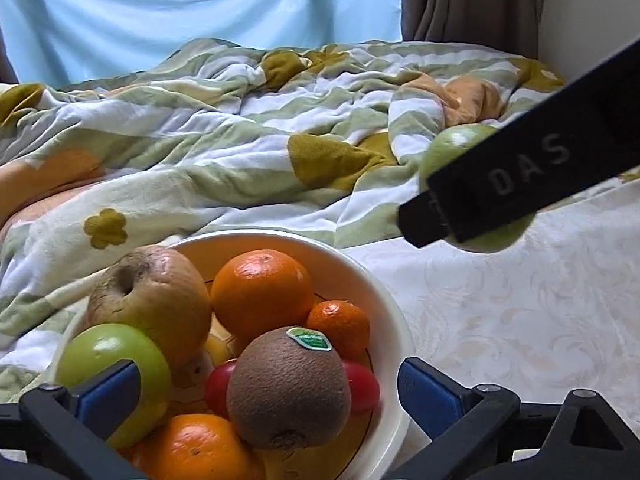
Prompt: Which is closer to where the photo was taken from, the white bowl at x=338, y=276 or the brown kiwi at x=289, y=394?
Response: the brown kiwi

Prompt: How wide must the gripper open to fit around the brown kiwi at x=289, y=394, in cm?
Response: 5.0 centimetres

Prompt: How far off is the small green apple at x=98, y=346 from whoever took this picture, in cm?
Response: 16.8 centimetres

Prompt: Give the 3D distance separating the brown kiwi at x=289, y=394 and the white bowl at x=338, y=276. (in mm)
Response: 103 millimetres

